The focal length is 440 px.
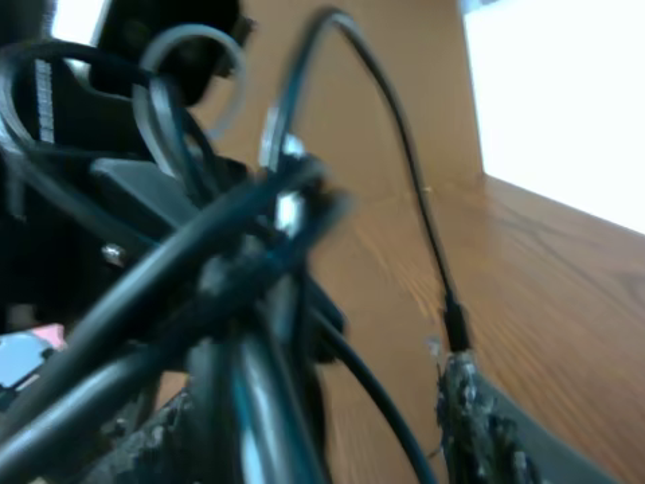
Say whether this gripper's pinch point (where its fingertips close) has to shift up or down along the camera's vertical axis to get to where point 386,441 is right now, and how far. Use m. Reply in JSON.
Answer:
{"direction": "down", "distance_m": 0.163}

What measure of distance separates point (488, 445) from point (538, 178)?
88.9 cm

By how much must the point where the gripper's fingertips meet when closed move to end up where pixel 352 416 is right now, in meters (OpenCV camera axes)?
(0.032, 0.154, 0.376)

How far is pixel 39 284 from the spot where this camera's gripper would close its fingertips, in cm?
10.0

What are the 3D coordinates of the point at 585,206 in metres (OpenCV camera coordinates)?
(0.450, -0.061, 0.736)

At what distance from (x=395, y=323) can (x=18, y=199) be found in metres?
0.527

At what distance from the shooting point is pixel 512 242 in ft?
2.332

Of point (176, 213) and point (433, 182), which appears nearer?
point (176, 213)

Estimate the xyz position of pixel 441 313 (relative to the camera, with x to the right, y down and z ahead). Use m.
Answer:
(0.162, 0.098, 0.591)

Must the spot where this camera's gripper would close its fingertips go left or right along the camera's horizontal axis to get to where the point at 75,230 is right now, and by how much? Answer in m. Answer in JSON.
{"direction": "left", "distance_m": 0.076}

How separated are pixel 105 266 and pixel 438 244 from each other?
699mm

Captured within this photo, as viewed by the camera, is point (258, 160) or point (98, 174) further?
point (258, 160)

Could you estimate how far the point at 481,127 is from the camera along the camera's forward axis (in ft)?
3.260

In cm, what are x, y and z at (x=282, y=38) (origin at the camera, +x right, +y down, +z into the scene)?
(-7.8, -40.3, 85.9)

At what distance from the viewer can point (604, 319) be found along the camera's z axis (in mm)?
497

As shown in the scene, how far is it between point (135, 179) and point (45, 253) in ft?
0.133

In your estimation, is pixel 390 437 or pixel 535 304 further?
pixel 535 304

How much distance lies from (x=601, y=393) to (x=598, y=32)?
492 mm

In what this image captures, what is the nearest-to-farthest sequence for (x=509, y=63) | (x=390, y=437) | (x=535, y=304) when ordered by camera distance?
1. (x=390, y=437)
2. (x=535, y=304)
3. (x=509, y=63)

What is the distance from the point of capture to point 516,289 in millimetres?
592

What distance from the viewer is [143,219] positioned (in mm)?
114

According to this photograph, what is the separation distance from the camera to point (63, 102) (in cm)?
13.2

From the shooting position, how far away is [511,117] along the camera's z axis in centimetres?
86.6

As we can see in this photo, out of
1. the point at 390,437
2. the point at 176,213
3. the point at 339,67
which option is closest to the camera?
the point at 176,213

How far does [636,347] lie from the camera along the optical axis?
0.449m

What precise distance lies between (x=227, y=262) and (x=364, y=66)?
0.907 m

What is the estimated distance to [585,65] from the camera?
0.642 metres
